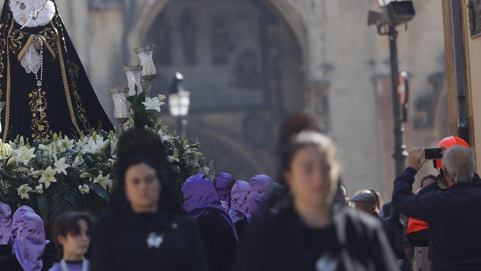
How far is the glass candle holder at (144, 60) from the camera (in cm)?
1798.4
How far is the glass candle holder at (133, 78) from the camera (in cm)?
1768.7
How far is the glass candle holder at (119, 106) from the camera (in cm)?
1751.6
